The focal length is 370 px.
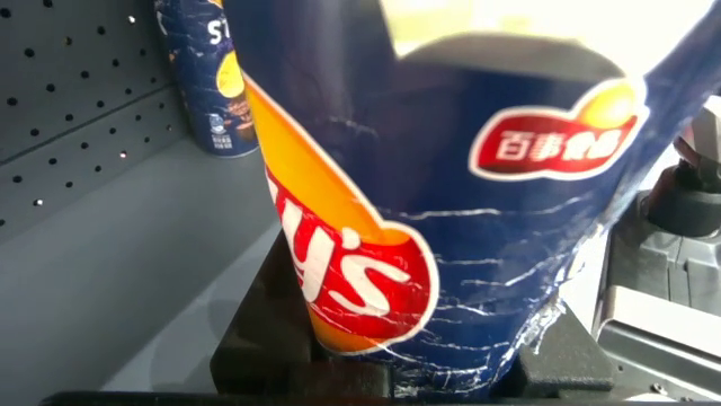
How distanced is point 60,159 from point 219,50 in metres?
0.148

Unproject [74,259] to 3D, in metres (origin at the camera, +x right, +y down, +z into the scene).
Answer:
(-0.201, 0.037, 0.257)

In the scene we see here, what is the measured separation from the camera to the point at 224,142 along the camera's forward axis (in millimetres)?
349

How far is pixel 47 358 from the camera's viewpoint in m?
0.211

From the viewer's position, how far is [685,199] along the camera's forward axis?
1.408 feet

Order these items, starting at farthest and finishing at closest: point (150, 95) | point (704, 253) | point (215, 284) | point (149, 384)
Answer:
point (704, 253) > point (150, 95) > point (215, 284) > point (149, 384)

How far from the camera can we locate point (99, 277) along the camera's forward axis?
0.251m

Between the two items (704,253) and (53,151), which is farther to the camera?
(704,253)

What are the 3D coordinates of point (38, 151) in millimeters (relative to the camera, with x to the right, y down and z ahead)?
(-235, -41, 267)

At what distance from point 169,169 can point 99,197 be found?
60 mm

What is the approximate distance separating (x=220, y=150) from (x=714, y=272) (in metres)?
0.551

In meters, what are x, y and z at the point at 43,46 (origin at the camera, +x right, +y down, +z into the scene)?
(-0.214, -0.109, 0.246)

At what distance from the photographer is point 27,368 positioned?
0.675 feet

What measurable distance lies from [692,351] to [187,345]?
0.441 m

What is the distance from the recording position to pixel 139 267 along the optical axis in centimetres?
26.1

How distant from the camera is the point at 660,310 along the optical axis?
0.377m

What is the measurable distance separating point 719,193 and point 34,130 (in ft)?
2.177

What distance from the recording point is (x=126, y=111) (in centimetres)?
31.2

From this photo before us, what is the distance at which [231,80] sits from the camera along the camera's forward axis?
312 millimetres

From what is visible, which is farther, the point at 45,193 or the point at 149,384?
the point at 45,193

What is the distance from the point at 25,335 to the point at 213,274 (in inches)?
4.30

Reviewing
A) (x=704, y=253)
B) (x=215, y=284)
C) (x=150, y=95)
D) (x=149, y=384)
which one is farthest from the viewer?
(x=704, y=253)
